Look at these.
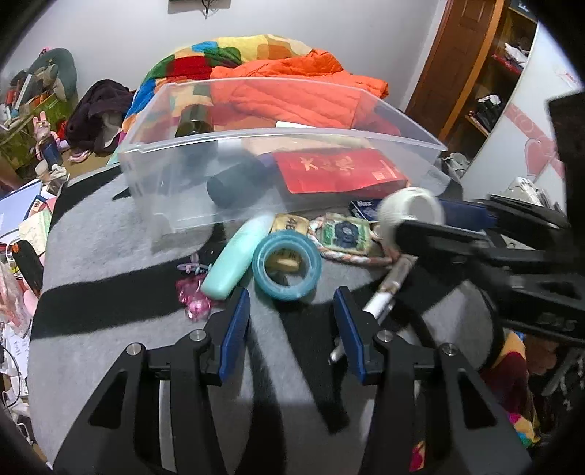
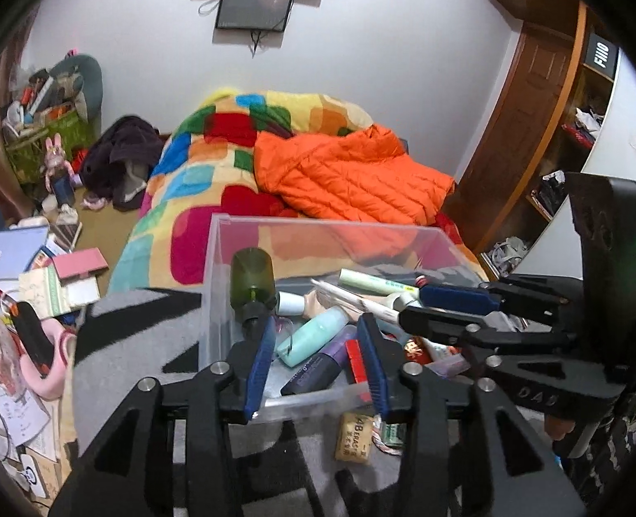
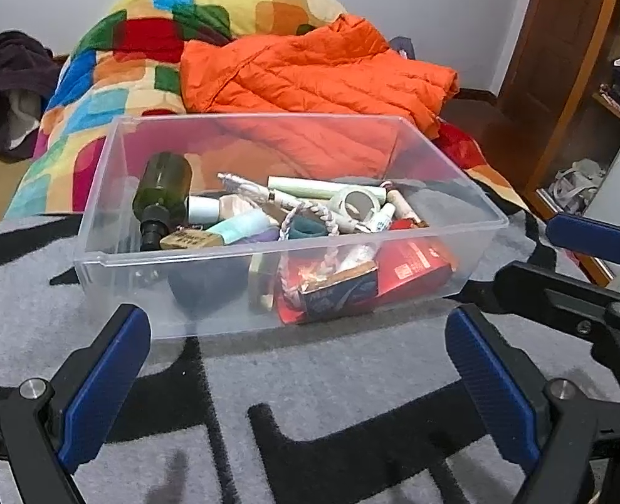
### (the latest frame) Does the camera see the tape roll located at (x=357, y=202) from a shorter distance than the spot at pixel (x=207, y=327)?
no

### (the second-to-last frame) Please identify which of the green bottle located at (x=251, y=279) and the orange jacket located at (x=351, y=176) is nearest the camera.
the green bottle

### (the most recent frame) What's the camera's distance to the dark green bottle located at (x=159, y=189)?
About 0.258m.

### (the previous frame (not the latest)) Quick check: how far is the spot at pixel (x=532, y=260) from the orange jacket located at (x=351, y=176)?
roughly 1.259m

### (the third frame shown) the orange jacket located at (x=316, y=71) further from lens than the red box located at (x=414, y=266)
yes

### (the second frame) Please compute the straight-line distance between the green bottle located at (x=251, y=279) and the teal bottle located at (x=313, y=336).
Just about 0.071m.

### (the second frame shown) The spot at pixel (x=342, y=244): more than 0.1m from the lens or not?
yes

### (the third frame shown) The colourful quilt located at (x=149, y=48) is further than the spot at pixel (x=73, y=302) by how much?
Something like 0.461m.

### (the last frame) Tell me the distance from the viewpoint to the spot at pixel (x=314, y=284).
0.218m.

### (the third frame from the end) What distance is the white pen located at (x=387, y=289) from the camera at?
Depth: 0.134m.

